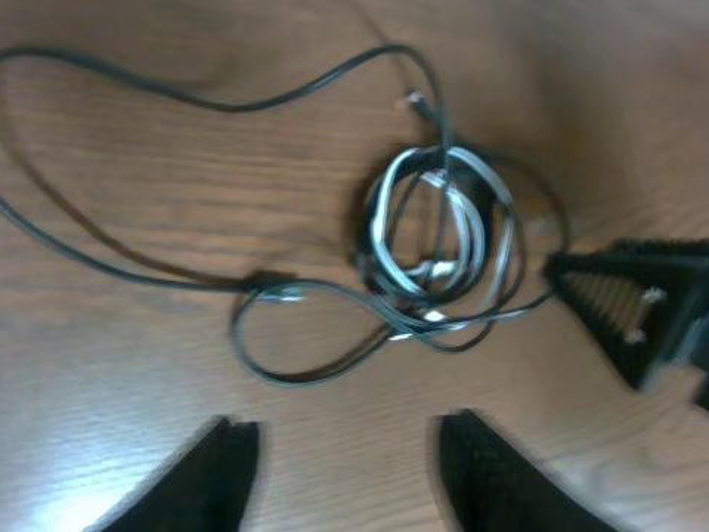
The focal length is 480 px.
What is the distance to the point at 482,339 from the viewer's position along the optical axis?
38.3 cm

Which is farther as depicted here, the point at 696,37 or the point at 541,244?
the point at 696,37

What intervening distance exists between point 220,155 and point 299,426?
0.577 feet

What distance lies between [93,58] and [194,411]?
20.3cm

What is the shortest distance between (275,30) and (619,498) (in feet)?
1.678

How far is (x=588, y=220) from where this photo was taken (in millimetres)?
448

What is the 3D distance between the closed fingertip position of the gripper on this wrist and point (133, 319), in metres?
0.204

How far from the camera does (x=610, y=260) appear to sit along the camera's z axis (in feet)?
0.768

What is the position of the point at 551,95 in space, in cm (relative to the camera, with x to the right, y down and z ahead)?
(17.3, -15.0, 42.5)

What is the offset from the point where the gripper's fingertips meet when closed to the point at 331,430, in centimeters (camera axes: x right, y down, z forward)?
(-1.2, 7.6, 22.3)

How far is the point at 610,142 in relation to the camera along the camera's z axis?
466mm

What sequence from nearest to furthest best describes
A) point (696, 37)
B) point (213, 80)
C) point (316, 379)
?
point (213, 80), point (316, 379), point (696, 37)

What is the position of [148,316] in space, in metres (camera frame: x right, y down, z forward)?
(-0.115, 0.029, 0.264)

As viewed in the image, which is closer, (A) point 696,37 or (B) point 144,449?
(B) point 144,449

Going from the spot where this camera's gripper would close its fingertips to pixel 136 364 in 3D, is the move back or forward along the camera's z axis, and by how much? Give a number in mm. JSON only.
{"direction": "forward", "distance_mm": 166}

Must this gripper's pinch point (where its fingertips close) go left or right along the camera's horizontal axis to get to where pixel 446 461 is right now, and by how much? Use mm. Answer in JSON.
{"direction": "right", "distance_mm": 21}

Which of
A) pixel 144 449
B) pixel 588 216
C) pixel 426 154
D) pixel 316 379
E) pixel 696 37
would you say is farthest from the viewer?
pixel 696 37

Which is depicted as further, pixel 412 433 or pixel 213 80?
pixel 412 433

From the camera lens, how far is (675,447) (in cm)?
51.3

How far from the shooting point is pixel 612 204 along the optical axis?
0.466 meters

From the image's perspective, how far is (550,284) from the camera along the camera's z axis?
0.264 metres

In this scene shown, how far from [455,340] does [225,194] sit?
202mm

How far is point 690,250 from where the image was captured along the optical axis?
11.57 inches

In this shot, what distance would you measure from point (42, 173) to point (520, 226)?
0.342 m

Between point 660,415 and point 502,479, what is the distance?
54.1cm

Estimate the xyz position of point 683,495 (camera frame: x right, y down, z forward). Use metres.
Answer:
(0.352, 0.247, 0.518)

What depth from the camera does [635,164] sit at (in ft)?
1.591
